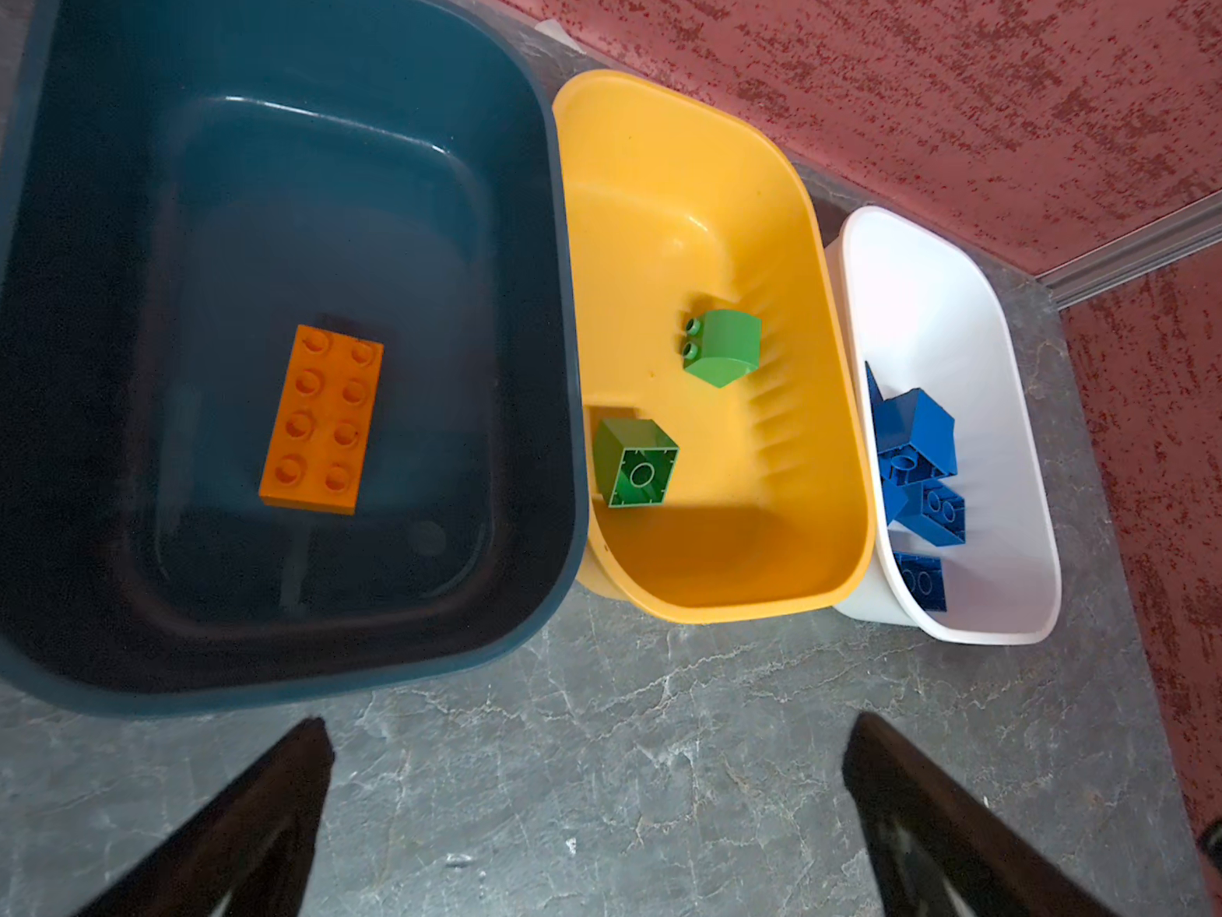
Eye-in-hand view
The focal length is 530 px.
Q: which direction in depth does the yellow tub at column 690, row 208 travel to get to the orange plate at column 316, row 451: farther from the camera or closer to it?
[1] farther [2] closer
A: [2] closer
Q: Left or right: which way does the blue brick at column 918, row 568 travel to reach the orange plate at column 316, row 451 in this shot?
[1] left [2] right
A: [1] left
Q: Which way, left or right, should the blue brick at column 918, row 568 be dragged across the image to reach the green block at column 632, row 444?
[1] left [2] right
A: [1] left
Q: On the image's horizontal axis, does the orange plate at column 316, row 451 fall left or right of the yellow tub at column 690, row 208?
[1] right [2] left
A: [2] left
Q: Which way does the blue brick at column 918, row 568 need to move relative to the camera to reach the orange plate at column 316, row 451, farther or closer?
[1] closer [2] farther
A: [1] closer
